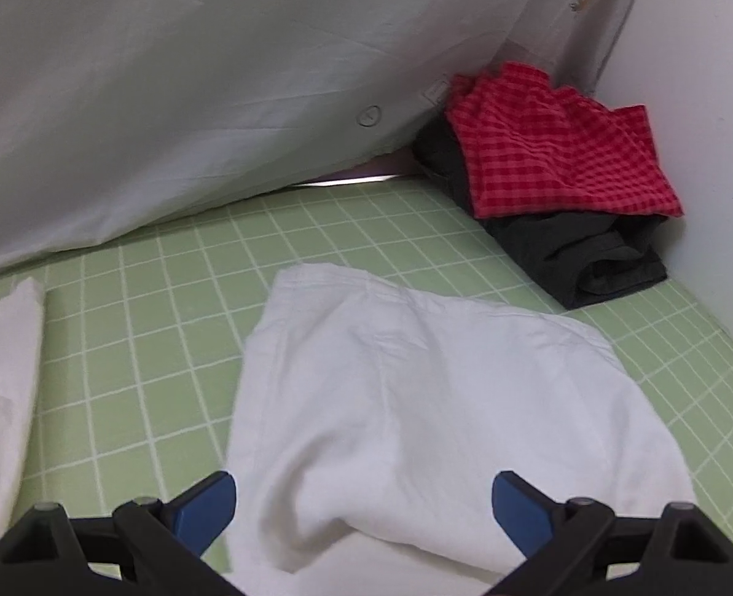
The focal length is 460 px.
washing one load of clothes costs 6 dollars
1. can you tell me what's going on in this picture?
a gripper with blue pads is over a white piece of fabric on a green surface, with red and black folded clothes stacked in the corner and a grey sheet hanging behind.
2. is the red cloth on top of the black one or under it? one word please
top
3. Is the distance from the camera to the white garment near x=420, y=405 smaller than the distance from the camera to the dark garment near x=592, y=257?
Yes
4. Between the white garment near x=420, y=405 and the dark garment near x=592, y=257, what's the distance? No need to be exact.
9 in
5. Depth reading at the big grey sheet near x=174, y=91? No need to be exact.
13 in
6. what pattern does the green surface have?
a grid of pale lines
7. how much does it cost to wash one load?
6 dollars
